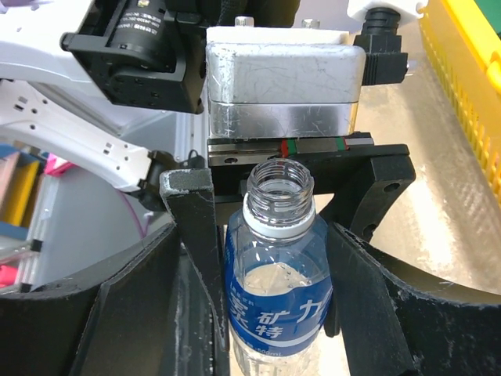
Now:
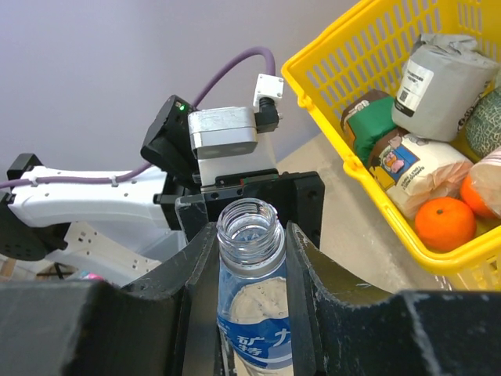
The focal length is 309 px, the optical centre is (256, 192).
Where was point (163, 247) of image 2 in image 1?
[158, 128]
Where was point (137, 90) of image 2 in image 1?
out of view
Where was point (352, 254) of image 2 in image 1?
hidden
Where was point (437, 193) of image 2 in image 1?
out of view
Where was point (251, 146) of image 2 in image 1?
moved
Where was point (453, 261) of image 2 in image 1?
out of view
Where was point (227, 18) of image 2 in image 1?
out of view
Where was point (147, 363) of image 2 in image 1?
on the gripper
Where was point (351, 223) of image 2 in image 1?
hidden
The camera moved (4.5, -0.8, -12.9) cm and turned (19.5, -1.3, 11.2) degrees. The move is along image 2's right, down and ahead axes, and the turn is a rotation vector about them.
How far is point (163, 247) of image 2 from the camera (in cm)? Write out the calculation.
Same point in image 1: (158, 128)
Lens distortion: small
Without the rotation = (158, 128) rotated by (-19.5, 1.3, -11.2) degrees = (166, 253)
Parallax in y = 253 − 247 = 6 px, too small to triangulate
Depth ≈ 87.9 cm
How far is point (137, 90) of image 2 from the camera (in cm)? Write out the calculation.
Same point in image 1: out of view, so can't triangulate
Depth ≈ 62.5 cm
